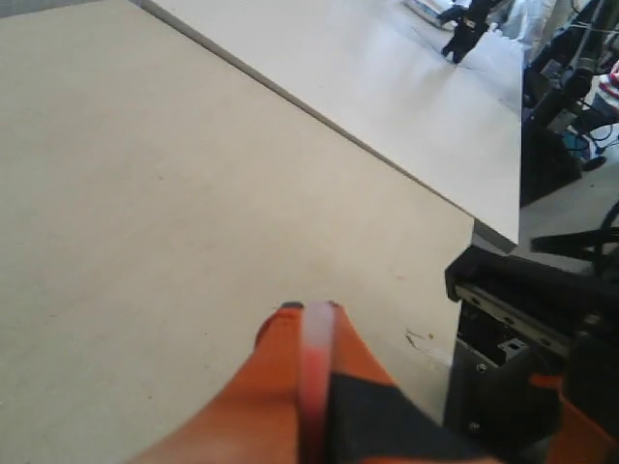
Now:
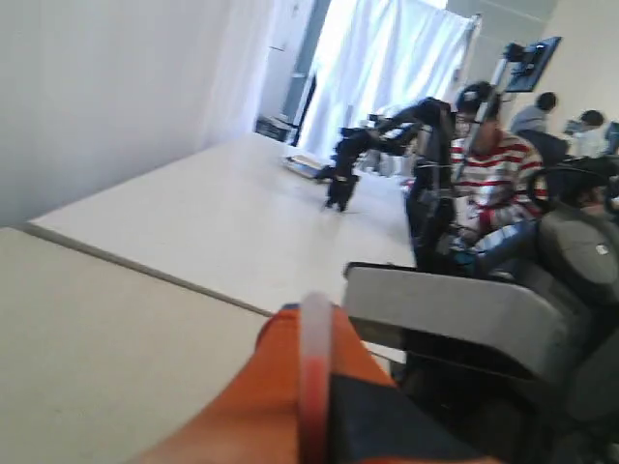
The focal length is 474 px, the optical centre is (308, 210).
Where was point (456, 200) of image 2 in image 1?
[593, 76]
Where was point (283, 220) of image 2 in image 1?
[392, 58]
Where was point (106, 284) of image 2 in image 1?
[213, 77]
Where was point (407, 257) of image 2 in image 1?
[515, 127]
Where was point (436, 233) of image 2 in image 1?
[555, 108]
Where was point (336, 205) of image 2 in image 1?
[451, 55]
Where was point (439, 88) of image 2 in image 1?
out of view
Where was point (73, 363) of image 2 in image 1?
[180, 142]
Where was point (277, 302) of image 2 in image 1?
[375, 137]
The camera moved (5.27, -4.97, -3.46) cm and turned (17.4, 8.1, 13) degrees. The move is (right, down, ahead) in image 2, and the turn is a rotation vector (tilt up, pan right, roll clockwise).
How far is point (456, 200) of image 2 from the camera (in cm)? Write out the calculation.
Match in image 1: (593, 76)
Lens distortion: small
With the camera's turn undone = (593, 76) rotated by (-17.4, -8.1, -13) degrees = (480, 180)
Parallax in x = 480 - 456 = 24 px
Pixels from centre = 480 - 308 = 172 px
Depth = (focal length × move right - pixels from centre × move ahead) / parallax = (474 × 5.27 - 172 × (-3.46)) / 24 = (2497.98 - (-595.12)) / 24 = 3093.1 / 24 = 128.9 cm
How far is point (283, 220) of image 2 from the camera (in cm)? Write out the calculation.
Match in image 1: (392, 58)
Lens distortion: small
With the camera's turn undone = (392, 58) rotated by (-17.4, -8.1, -13) degrees = (303, 200)
Parallax in x = 303 - 283 = 20 px
Pixels from centre = 303 - 308 = -5 px
Depth = (focal length × move right - pixels from centre × move ahead) / parallax = (474 × 5.27 - (-5) × (-3.46)) / 20 = (2497.98 - 17.3) / 20 = 2480.68 / 20 = 124.0 cm
